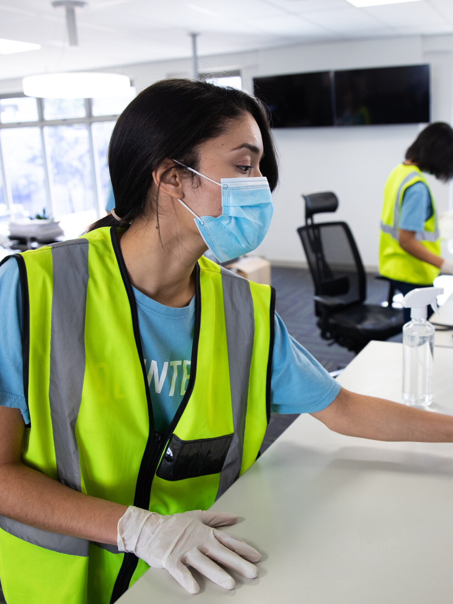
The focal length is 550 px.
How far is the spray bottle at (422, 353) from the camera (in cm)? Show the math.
Endpoints: (423, 287), (411, 405)
True span ≈ 30.2 cm
Span in the image = √((423 - 411)² + (405 - 287)²) = 119 px
Depth = focal length × true span / span in the image = 550 × 30.2 / 119 = 139.6 cm
